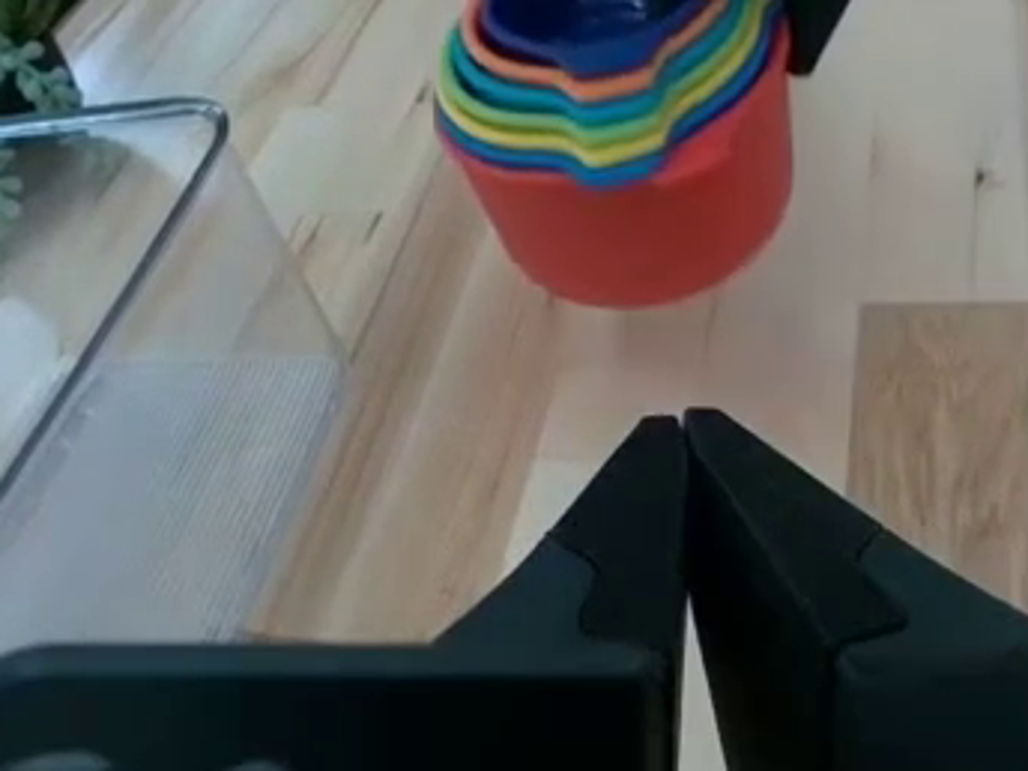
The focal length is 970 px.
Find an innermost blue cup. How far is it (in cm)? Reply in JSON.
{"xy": [566, 19], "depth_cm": 21.9}
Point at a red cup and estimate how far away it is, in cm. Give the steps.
Position in the image: (626, 246)
Opposite edges: (500, 238), (791, 145)
Apparent span = sqrt((791 - 500)**2 + (238 - 145)**2) = 305 px
True span ~ 6.9 cm
Distance = focal length * true span / apparent span = 970 * 6.9 / 305 = 21.9 cm
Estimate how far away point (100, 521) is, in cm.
30.6
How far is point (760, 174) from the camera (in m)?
0.212
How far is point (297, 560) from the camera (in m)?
0.274
